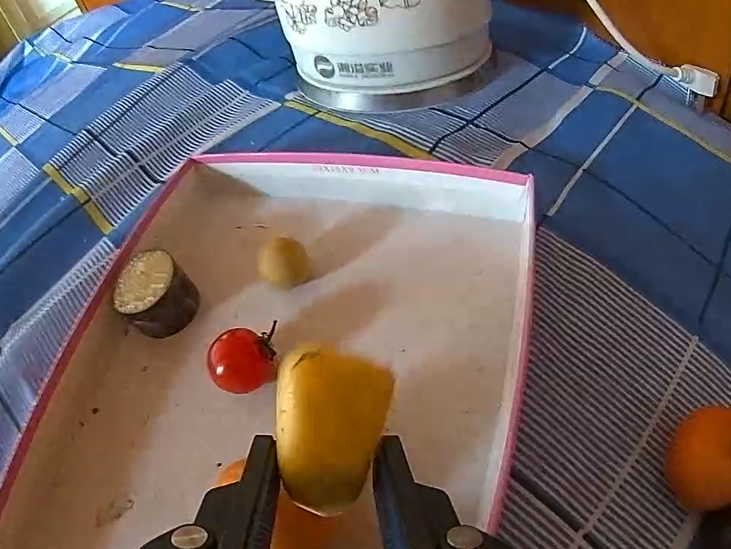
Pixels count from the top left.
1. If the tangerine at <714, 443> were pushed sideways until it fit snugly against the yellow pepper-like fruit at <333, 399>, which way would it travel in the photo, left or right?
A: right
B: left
B
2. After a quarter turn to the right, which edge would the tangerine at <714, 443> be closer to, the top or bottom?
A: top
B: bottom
B
